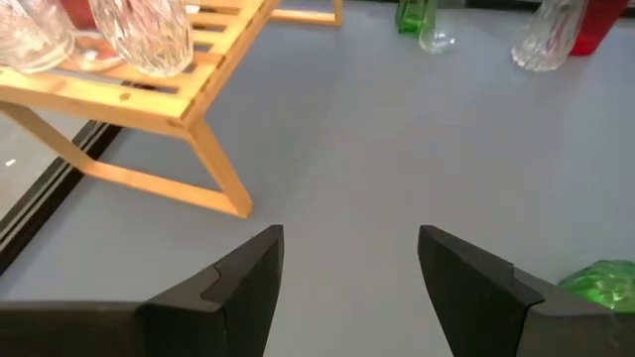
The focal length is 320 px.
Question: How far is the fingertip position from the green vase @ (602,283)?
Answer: 266 millimeters.

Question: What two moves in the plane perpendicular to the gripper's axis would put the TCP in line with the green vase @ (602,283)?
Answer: Right 215 millimeters, then down 107 millimeters.

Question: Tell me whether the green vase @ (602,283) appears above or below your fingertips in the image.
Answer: Below.

